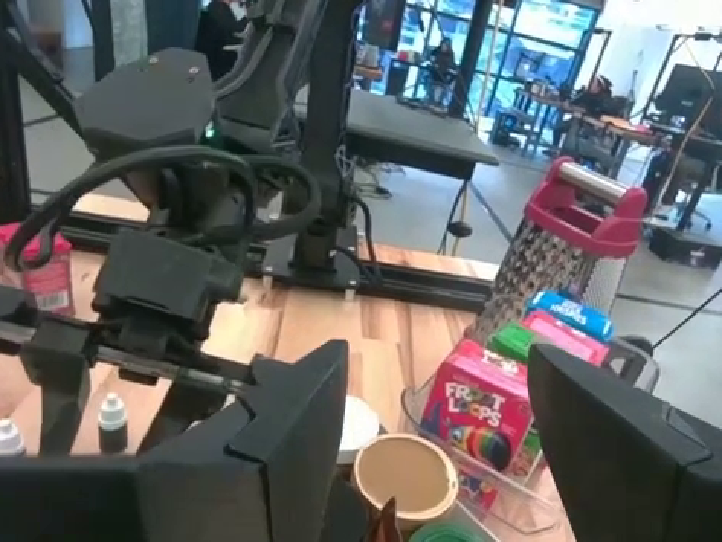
Measured from the camera, point <634, 280> is 326 cm away.
Straight-line distance, point <556, 322> to point <597, 403>: 38 cm.
A string stretched from point <634, 280> to point <649, 324> would measure 65 cm.
